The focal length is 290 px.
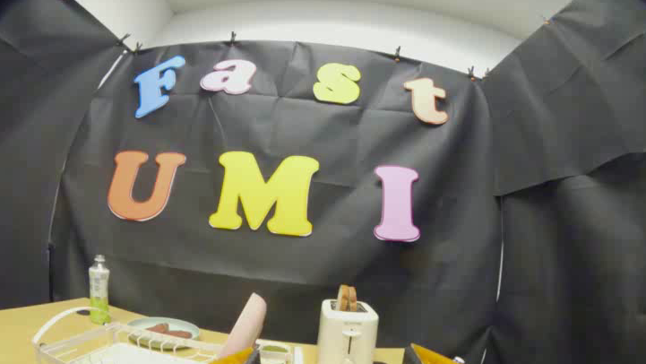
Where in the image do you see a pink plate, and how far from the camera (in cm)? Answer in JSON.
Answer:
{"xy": [248, 325], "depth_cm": 32.8}

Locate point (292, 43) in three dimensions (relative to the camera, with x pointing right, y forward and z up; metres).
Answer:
(-0.149, 1.225, 0.774)

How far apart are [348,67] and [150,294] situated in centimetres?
129.5

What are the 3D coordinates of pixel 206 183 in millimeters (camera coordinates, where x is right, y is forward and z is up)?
(-401, 948, 9)

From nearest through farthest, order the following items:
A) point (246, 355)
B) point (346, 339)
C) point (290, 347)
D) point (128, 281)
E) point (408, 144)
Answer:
point (246, 355), point (346, 339), point (290, 347), point (128, 281), point (408, 144)

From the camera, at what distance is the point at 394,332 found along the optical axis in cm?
83.0

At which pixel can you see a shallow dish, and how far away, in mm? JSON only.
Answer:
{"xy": [162, 327], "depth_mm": 597}

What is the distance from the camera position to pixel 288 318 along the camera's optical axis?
806 mm

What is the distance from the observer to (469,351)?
78.3cm

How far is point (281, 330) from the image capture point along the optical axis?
0.788 m

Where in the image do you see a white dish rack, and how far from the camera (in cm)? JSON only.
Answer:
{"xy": [131, 363], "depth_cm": 33.7}

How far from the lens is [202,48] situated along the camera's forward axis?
3.766ft

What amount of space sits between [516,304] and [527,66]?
106.2 centimetres

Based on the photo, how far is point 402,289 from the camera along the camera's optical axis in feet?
2.914

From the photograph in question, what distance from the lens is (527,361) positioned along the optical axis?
560 millimetres

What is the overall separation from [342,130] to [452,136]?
1.456ft

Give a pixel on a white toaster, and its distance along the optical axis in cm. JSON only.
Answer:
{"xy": [345, 336], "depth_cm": 50.1}

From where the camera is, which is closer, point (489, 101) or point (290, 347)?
point (290, 347)

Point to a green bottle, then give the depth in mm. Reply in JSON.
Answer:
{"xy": [98, 289], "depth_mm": 535}

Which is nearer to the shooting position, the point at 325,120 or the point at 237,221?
the point at 237,221

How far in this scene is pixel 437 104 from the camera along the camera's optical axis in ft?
3.848

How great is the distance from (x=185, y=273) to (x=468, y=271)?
0.990 metres
